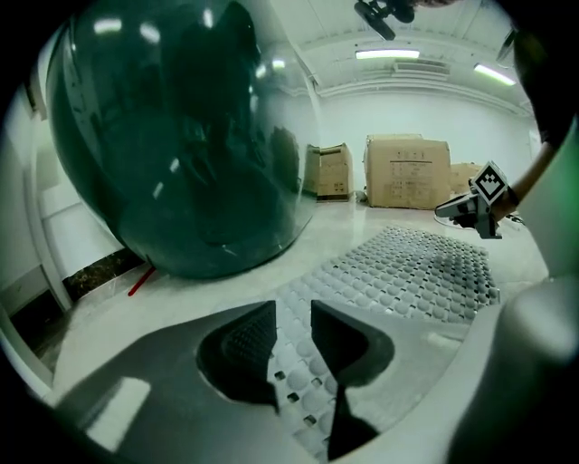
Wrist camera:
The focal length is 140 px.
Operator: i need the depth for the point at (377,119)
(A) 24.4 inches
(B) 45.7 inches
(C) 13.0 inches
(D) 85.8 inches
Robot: D
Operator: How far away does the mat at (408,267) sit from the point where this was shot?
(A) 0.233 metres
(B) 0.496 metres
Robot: A
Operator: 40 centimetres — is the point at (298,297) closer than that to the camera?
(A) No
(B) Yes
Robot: B
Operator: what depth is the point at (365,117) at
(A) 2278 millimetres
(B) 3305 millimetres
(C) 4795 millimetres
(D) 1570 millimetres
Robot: A
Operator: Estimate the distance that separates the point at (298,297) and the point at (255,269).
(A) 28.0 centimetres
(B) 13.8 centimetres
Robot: B
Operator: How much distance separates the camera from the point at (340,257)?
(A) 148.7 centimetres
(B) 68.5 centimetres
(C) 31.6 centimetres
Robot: C
